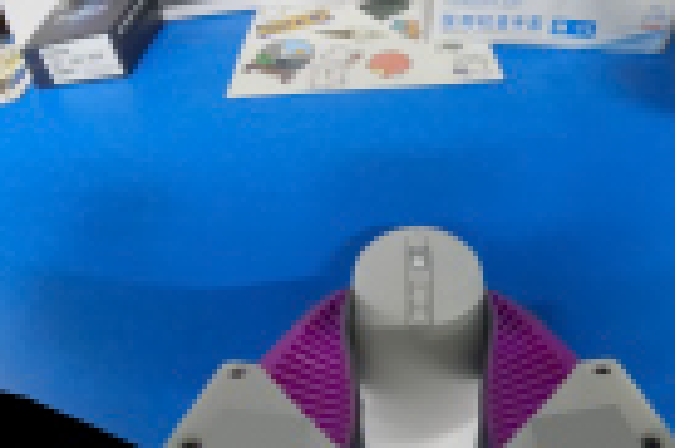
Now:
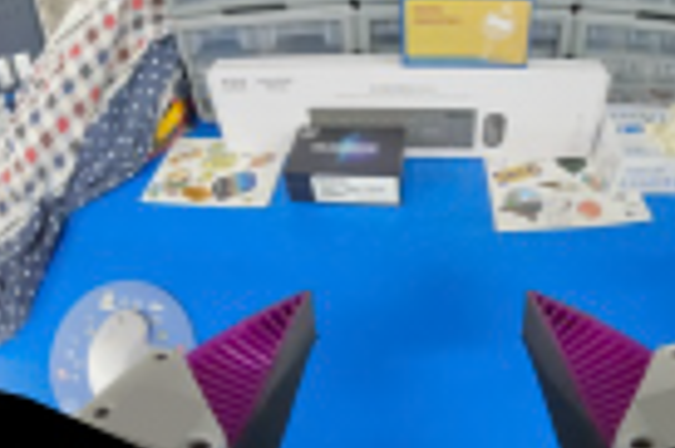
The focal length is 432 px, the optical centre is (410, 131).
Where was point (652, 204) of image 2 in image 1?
[508, 58]
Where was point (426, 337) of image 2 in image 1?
[84, 250]
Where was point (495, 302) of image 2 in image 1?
[181, 204]
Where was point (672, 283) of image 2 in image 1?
[528, 187]
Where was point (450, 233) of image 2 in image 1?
[167, 105]
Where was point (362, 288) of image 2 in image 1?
[50, 181]
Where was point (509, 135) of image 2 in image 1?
out of view
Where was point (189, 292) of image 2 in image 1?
out of view
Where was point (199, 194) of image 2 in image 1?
out of view
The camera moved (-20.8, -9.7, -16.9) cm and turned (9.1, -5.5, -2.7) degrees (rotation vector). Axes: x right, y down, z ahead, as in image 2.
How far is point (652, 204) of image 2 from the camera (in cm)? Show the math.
Same point in image 1: (508, 58)
Lens distortion: too large to triangulate
Depth ≈ 50.0 cm
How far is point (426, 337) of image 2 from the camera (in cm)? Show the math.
Same point in image 1: (84, 250)
Lens distortion: too large to triangulate
Depth ≈ 38.2 cm
